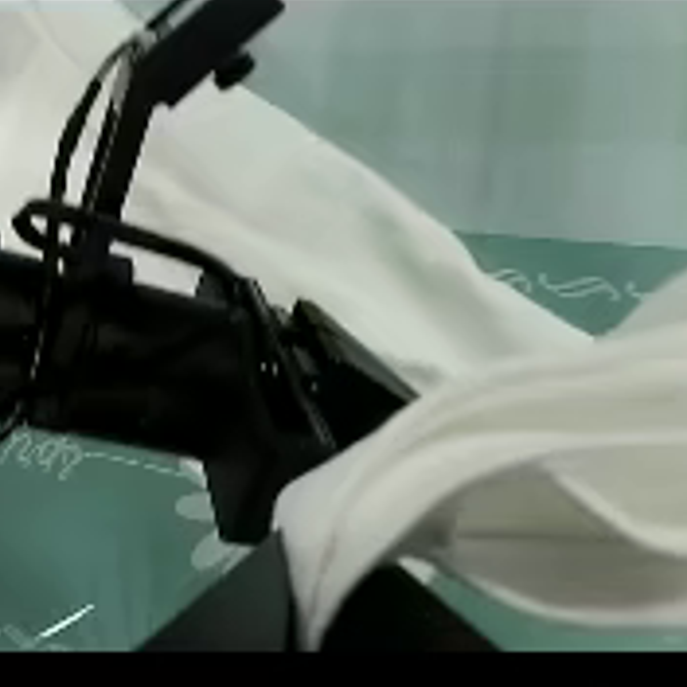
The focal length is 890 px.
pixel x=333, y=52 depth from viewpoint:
419 millimetres.
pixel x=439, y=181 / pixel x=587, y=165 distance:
62 millimetres.
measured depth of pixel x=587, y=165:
371 millimetres.
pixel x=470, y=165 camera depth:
391 millimetres.
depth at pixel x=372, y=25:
411 millimetres.
